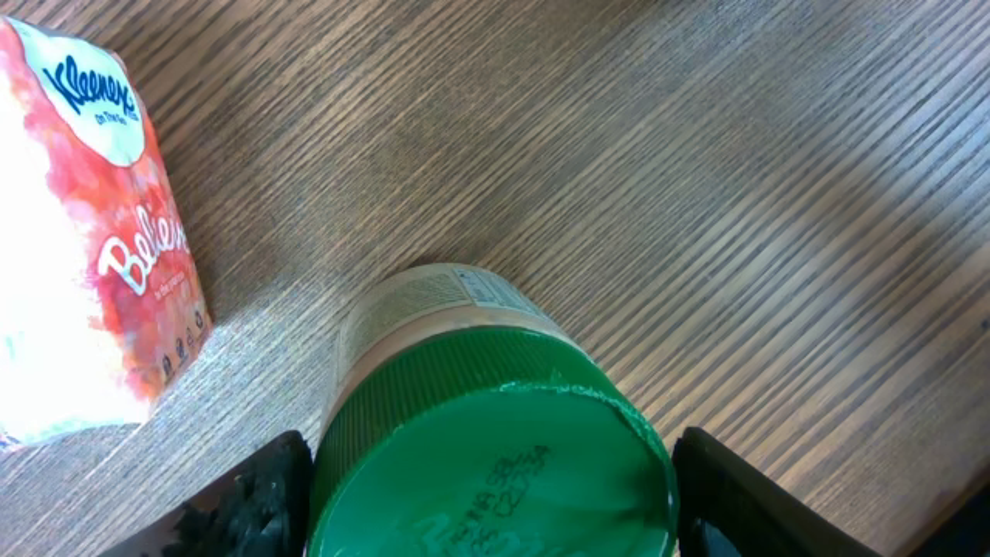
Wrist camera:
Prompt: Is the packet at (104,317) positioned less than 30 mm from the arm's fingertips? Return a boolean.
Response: False

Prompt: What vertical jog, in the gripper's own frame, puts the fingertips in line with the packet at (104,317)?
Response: Up: 26 mm

